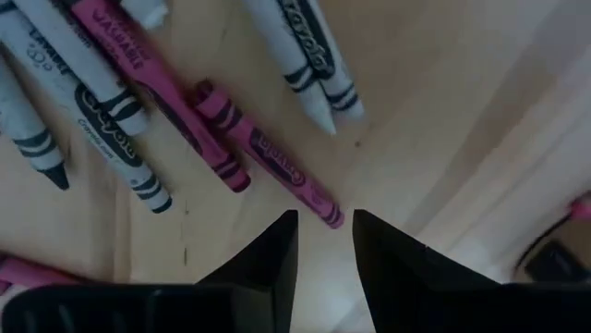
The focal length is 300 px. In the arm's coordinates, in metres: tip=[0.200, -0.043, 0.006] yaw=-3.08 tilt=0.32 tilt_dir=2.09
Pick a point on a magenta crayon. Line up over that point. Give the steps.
Magenta crayon: at (268, 152)
Spot straight below the gripper: (320, 195)
Error right in the image ≈ -0.020 m
Error up in the image ≈ 0.023 m
Image right, in the arm's axes = (cos(yaw), sin(yaw)) = (cos(-3.08), sin(-3.08)) = (-0.998, -0.062)
Image up, in the arm's axes = (-sin(yaw), cos(yaw)) = (0.062, -0.998)
Move = error right × image right + error up × image up = -0.020 × (-0.998, -0.062) + 0.023 × (0.062, -0.998) = (0.021, -0.022) m
New position = tip + move = (0.200, -0.043) + (0.021, -0.022) = (0.221, -0.065) m
Length of the move = √(0.021² + (-0.022)²) = 0.030 m
Lined up to begin with (within 0.02 m)? 0.030 ≥ 0.02, so no
